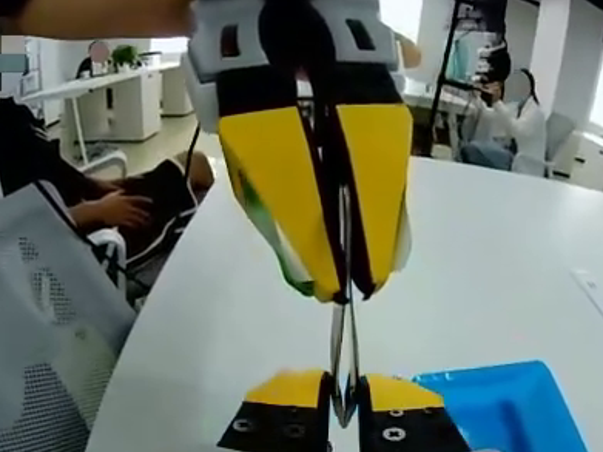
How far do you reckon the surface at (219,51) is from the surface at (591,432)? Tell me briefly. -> About 38.9 cm apart.
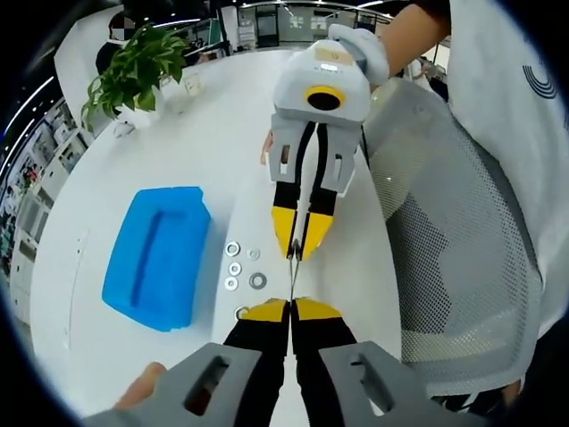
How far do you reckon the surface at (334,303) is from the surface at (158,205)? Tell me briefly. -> About 27.5 cm apart.
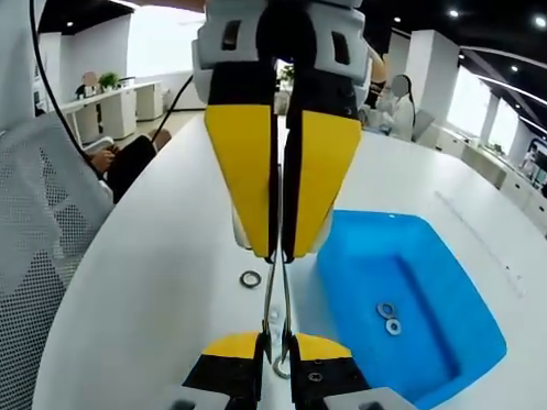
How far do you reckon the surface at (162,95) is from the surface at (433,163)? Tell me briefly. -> About 460.3 cm apart.
